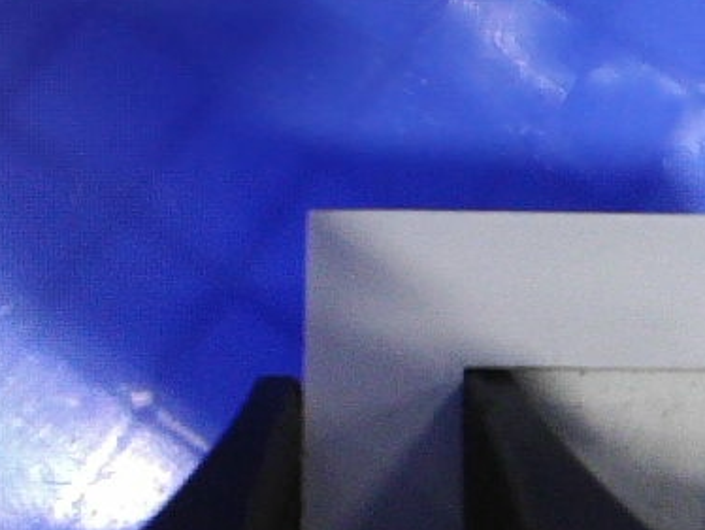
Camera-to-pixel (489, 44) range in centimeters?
21.0 centimeters
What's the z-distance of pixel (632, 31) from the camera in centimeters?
21.1 centimeters
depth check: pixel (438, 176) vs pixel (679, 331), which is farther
Pixel (438, 176)
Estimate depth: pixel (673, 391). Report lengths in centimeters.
13.1 centimeters
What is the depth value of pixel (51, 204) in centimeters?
20.1 centimeters
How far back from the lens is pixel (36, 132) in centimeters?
20.3 centimeters
